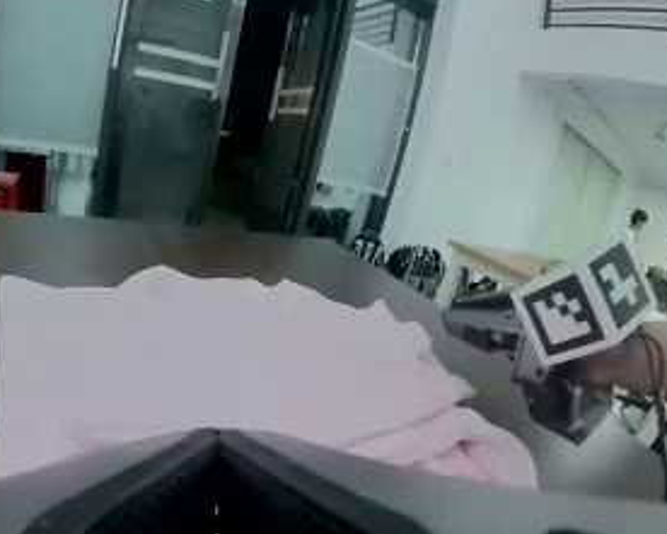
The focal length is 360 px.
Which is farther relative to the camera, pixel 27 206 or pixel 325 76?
pixel 325 76

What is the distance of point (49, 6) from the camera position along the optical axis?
1.513 m

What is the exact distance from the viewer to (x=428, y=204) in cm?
351.3

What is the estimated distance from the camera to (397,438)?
278 millimetres

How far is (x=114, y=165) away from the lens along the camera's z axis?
211.8 centimetres

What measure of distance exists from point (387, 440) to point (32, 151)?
270.7 cm

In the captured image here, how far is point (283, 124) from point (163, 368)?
3.170m

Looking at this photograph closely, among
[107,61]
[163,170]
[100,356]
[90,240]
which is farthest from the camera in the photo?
[163,170]

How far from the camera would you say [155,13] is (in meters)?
1.904

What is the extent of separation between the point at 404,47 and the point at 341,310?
348.7 centimetres

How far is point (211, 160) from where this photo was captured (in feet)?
8.125

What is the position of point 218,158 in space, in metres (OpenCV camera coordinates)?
(-0.904, -0.901, 2.817)

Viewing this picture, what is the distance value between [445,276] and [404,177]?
6.664 ft

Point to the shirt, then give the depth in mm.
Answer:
(201, 337), 326 mm

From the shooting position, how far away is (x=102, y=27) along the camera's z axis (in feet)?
5.800

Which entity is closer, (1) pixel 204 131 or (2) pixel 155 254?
(2) pixel 155 254

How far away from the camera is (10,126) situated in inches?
65.26

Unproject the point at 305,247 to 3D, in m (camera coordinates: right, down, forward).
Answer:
(-0.057, -0.041, 0.784)
